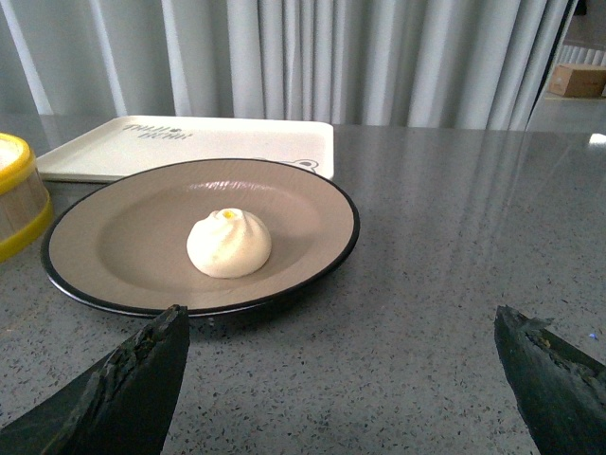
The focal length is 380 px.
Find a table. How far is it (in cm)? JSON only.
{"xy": [454, 238], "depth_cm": 35.6}
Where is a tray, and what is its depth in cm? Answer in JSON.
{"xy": [190, 142], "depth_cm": 59.8}
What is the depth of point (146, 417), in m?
0.078
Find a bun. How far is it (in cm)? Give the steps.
Location: (229, 243)
Opposite edges: (187, 243), (271, 243)
Size in the image = 271 - 187 = 84 px
Physical size ~ 5.8 cm
Depth = focal length * physical size / size in the image = 380 * 5.8 / 84 = 26.2 cm
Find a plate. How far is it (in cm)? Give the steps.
Location: (115, 257)
Opposite edges: (41, 258), (359, 218)
Size in the image = sqrt((359 - 41)**2 + (258 - 218)**2) = 321 px
Physical size ~ 21.0 cm
Depth = focal length * physical size / size in the image = 380 * 21.0 / 321 = 24.9 cm
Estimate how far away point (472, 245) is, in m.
0.345
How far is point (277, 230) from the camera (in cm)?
32.0
